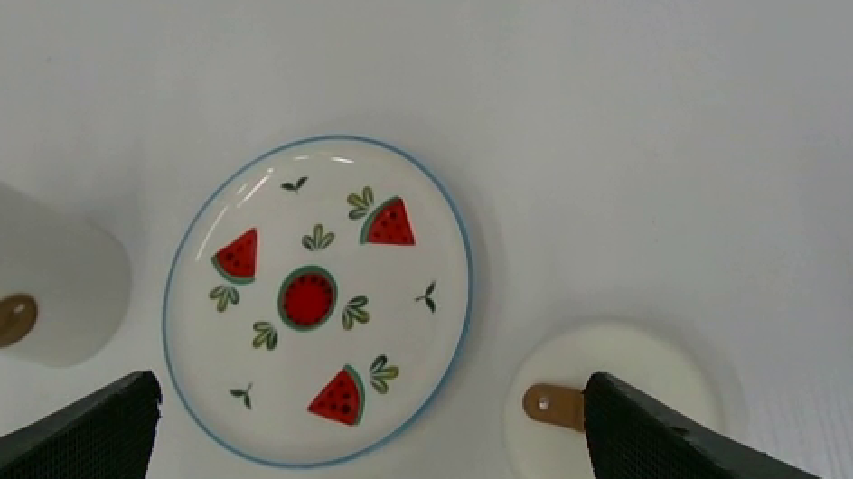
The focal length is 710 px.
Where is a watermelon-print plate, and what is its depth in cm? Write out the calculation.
Pixel: (317, 309)
Edge pixels: (317, 140), (317, 465)
Span in pixels = 465 - 140 = 325 px
True span ~ 20.5 cm
Distance = focal length * true span / span in pixels = 710 * 20.5 / 325 = 44.8 cm
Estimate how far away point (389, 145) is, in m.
0.454
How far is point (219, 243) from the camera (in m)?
0.470
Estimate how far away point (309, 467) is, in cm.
39.1
